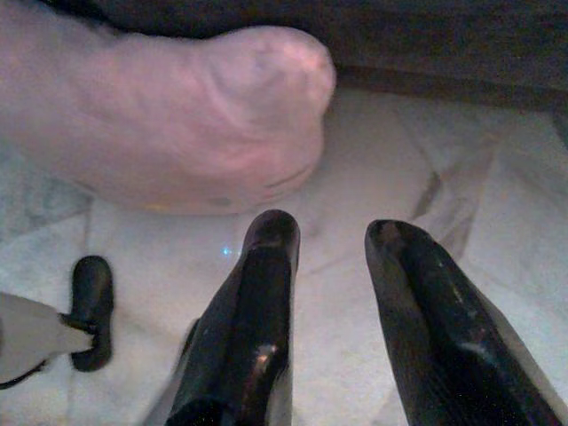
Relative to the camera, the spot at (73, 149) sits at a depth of 41.6 cm.
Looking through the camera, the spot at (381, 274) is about 8.9 cm away.
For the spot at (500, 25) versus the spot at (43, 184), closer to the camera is the spot at (500, 25).
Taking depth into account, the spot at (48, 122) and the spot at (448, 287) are 44.2 cm apart.
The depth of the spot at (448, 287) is 6.4 cm.
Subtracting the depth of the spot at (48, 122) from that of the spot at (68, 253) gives 24.2 cm.
